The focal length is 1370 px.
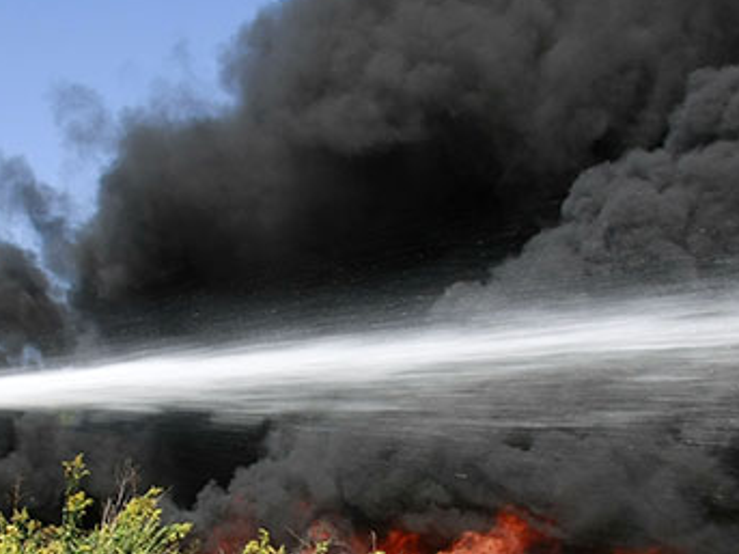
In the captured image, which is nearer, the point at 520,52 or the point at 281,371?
the point at 281,371

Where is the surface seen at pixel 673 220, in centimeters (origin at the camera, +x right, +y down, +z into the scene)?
(254, -46, 1162)

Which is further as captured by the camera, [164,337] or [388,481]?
[164,337]

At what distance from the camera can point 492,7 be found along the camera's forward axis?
15.7 meters

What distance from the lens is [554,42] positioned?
50.0 feet

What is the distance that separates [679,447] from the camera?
10.0 metres

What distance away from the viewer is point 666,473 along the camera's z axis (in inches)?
390

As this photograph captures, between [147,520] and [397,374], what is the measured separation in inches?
59.3

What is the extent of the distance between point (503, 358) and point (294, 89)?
30.0ft

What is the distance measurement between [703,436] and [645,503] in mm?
709

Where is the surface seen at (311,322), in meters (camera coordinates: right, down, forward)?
(-0.75, 0.59, 17.72)

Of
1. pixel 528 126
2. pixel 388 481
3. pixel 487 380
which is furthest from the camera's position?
pixel 528 126

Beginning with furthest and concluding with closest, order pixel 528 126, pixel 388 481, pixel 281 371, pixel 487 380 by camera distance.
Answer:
pixel 528 126 > pixel 388 481 > pixel 487 380 > pixel 281 371

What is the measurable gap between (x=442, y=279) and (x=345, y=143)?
2.06 metres

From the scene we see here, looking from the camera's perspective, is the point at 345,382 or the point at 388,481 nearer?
the point at 345,382

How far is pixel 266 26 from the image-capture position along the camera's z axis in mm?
17511

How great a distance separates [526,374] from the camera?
8.97 meters

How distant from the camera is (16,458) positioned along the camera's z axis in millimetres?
14626

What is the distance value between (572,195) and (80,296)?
728cm

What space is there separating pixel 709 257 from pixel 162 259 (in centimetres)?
773

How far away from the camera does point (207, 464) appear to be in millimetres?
15170

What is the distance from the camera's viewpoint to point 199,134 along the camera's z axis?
55.4ft

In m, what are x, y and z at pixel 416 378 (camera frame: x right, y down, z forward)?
(0.26, 0.56, 7.58)
